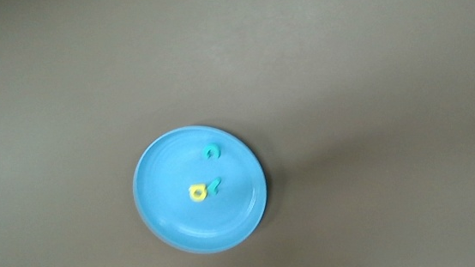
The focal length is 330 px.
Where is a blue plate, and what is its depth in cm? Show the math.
Position in the image: (209, 221)
Edge pixels: (153, 142), (247, 236)
Span in pixels = √((247 − 153)² + (236 − 142)²) = 133 px
True span ≈ 19.8 cm
Depth = focal length × true span ÷ span in pixels = 330 × 19.8 ÷ 133 = 49.1 cm
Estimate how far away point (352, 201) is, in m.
0.510
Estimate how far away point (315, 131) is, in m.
0.484
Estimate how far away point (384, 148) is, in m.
0.487
